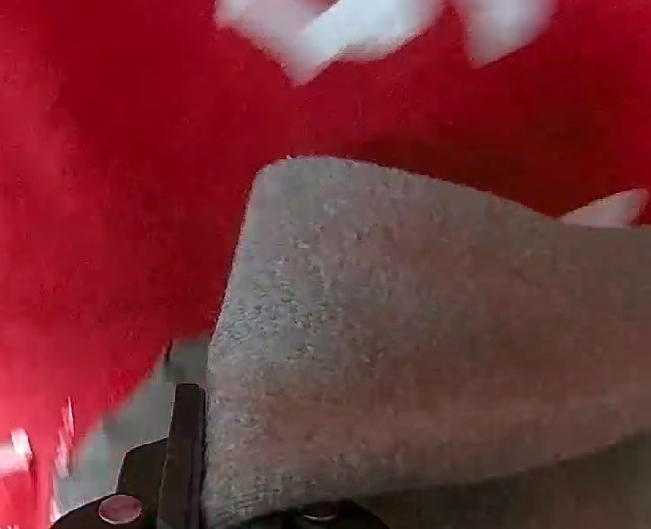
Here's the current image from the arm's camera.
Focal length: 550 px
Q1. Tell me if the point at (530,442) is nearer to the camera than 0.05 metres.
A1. No

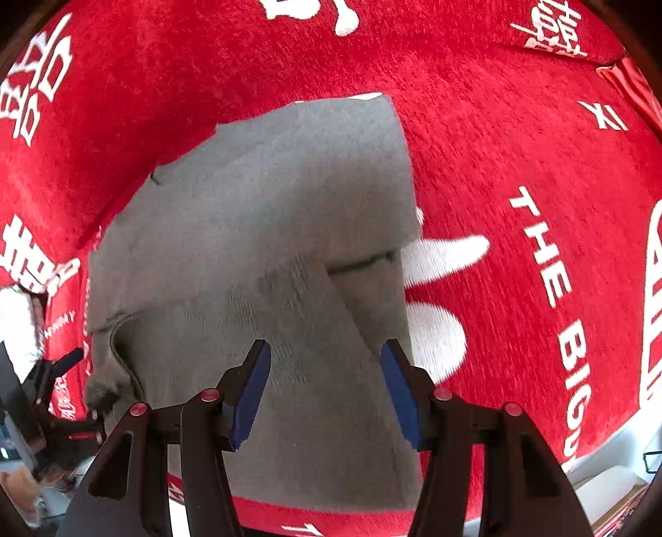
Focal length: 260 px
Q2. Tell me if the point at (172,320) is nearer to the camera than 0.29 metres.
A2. Yes

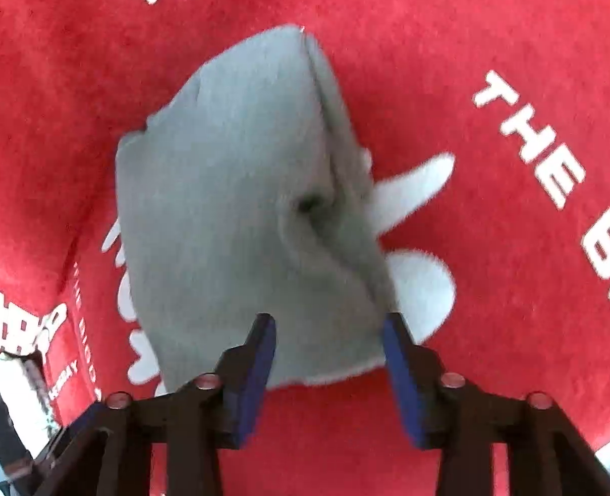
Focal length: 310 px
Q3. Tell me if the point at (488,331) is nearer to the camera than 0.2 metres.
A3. Yes

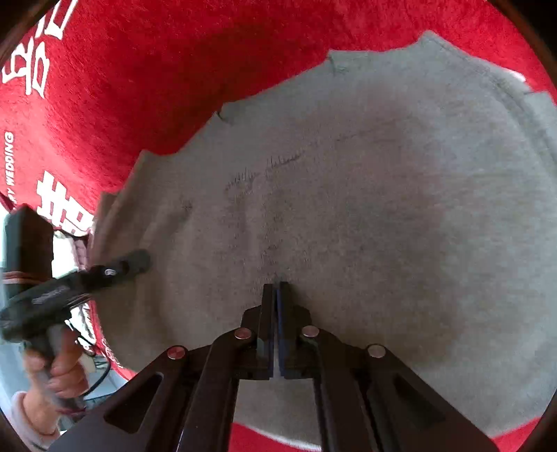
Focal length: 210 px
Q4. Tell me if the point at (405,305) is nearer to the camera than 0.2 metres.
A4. Yes

